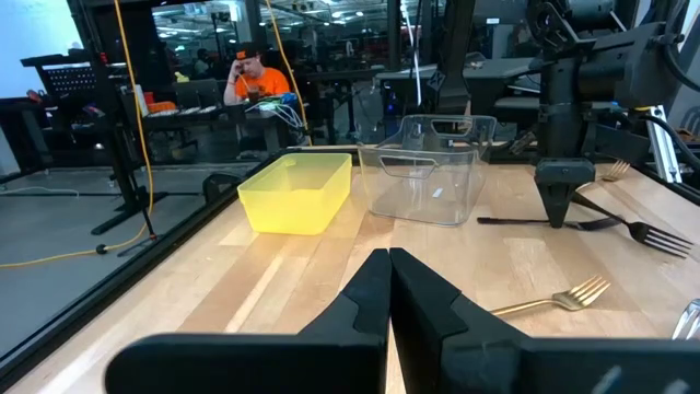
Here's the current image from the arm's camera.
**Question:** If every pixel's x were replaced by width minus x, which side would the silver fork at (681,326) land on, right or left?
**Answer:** left

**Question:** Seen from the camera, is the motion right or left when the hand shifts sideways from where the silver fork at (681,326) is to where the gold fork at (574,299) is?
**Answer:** left

